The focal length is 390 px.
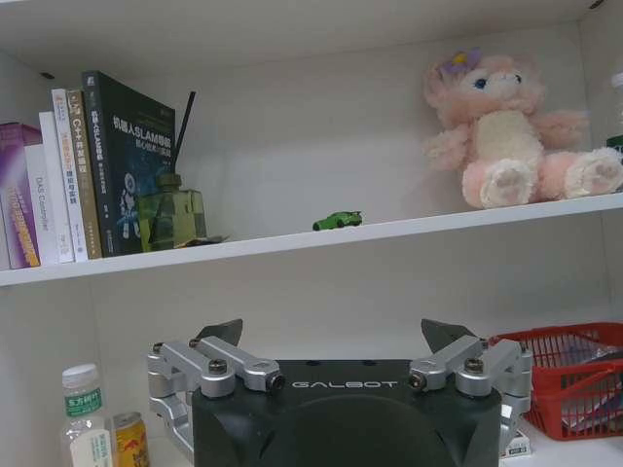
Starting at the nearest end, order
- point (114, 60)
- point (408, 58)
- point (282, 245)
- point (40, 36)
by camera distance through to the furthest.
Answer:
1. point (282, 245)
2. point (40, 36)
3. point (114, 60)
4. point (408, 58)

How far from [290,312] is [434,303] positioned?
0.268 m

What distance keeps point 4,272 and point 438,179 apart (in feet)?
2.207

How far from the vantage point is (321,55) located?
2.297 feet

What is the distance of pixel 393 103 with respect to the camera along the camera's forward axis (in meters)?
0.702

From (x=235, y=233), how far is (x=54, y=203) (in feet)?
0.935

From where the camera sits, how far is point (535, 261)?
708 millimetres

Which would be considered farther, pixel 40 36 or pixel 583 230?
pixel 583 230

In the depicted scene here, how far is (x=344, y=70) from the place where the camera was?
701 mm

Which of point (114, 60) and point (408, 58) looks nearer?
point (114, 60)

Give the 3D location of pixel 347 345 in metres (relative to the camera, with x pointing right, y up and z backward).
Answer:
(0.064, -0.198, -0.713)

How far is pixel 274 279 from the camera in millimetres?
712

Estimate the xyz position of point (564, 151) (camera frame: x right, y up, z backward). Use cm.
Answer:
(39.2, 13.8, -59.3)

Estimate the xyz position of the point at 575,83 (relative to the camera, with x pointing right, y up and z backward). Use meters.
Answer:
(0.484, 0.288, -0.697)

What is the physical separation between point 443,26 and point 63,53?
62.1 cm

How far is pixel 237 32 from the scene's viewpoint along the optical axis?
591 millimetres

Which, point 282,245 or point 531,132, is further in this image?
point 531,132

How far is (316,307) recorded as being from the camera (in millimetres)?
712

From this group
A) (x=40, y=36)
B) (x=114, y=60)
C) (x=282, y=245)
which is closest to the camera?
(x=282, y=245)

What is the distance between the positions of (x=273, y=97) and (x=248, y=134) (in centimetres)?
8.1

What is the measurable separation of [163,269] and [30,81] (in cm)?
37.5

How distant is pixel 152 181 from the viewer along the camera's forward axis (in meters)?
0.635

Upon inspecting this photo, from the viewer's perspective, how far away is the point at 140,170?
1.976 ft
